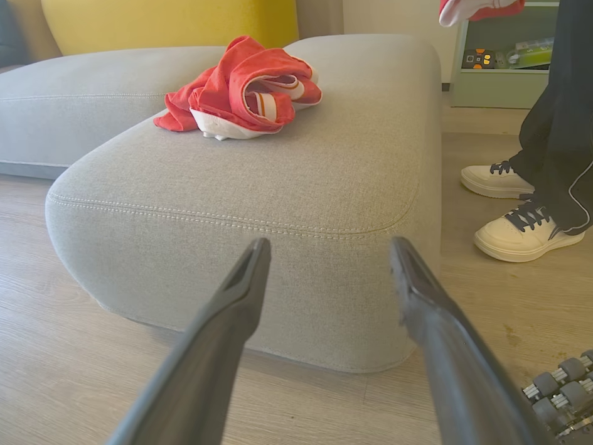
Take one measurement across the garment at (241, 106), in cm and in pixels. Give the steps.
Actual size ≈ 11.2 cm
Edge pixels: (211, 68), (263, 133)
Size in pixels = √((263 − 211)² + (133 − 68)²) = 83 px
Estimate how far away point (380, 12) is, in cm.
135.0
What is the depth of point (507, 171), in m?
0.834
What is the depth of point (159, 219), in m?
0.352
